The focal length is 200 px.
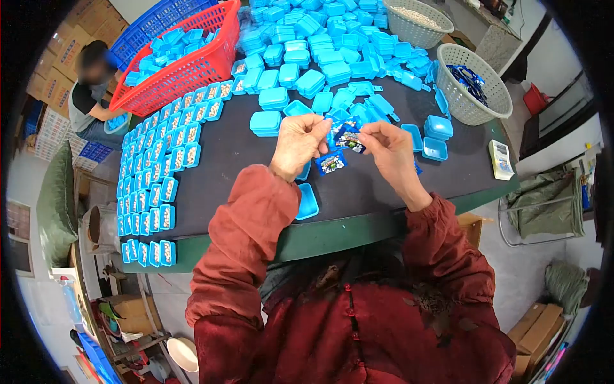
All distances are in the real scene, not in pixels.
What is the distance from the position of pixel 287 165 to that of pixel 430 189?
27.8 centimetres

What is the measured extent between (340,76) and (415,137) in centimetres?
20.6

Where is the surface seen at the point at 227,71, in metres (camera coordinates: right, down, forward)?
(-0.216, -0.328, 0.407)

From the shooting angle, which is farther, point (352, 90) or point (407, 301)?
point (352, 90)

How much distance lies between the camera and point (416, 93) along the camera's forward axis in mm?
384

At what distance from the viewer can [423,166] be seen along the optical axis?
343 millimetres

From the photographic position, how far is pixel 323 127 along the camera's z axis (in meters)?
0.275

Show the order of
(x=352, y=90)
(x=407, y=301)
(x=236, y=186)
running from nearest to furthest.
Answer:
1. (x=407, y=301)
2. (x=236, y=186)
3. (x=352, y=90)

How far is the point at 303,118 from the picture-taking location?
0.266 metres

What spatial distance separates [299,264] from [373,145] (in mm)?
355

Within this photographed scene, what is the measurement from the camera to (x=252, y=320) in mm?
225

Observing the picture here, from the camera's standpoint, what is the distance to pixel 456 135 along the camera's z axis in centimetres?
35.2

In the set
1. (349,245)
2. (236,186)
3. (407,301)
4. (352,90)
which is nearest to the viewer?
(407,301)

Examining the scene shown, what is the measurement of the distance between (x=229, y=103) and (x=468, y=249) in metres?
0.589

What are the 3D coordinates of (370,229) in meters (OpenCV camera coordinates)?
(0.106, 0.058, 0.331)

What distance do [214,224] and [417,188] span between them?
297 mm

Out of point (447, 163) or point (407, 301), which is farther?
point (447, 163)

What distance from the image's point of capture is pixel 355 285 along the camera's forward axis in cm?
26.6

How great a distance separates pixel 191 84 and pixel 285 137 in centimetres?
40.4

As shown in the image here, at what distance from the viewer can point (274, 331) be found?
216 millimetres

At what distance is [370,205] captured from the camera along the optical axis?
13.38 inches

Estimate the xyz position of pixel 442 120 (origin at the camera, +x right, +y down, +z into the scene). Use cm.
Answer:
(27.2, -15.8, 31.7)
